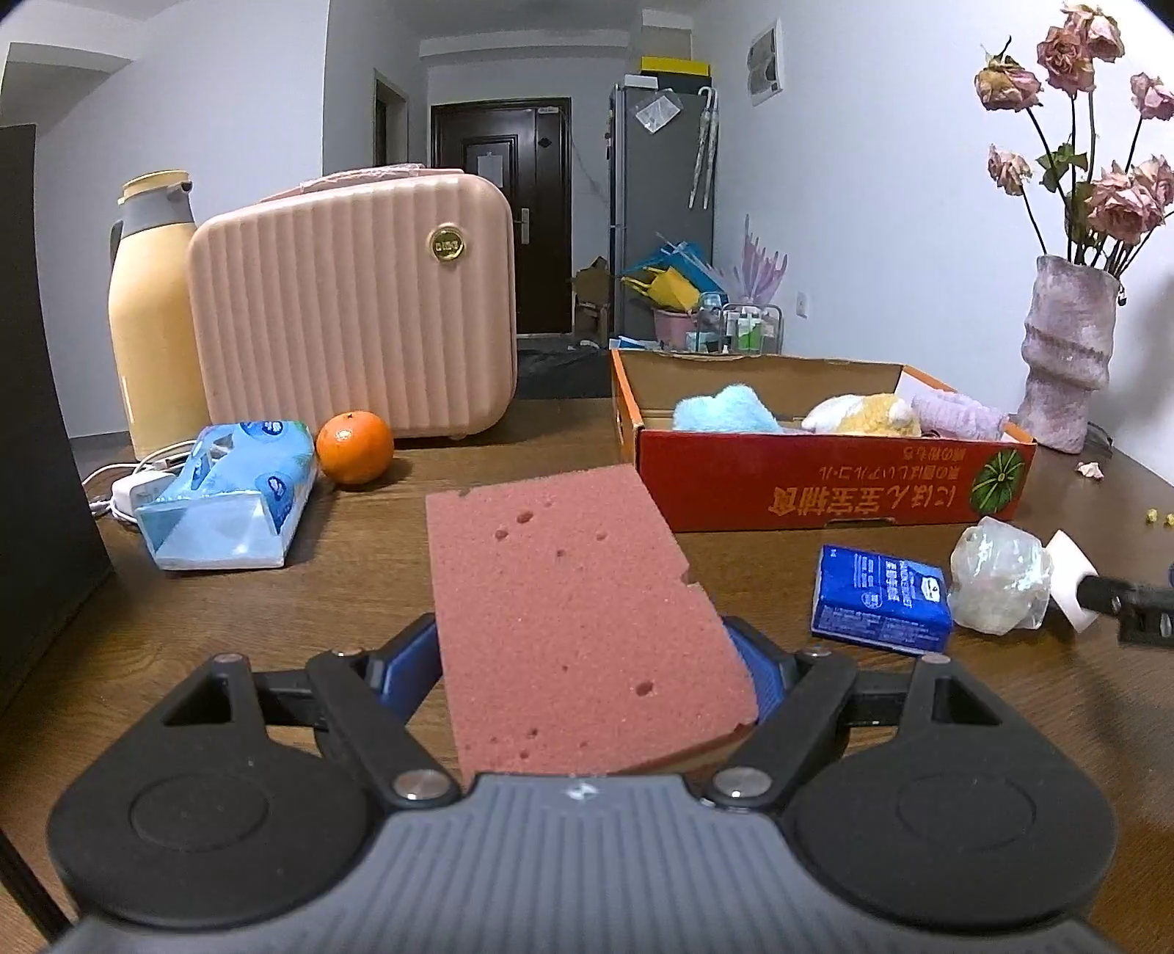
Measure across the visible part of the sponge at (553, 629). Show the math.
Actual span ≈ 6.7 cm
Opposite edges: (439, 647), (713, 604)
Apparent span = √((713 - 439)² + (647 - 604)²) = 277 px
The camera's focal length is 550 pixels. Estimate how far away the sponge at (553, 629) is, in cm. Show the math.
Depth = focal length · actual span / apparent span = 550 · 6.7 / 277 = 13.3 cm
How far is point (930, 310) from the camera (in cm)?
106.5
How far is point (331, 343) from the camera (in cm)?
42.4
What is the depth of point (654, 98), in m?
2.404
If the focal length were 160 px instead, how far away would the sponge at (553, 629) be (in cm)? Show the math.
Depth = focal length · actual span / apparent span = 160 · 6.7 / 277 = 3.9 cm
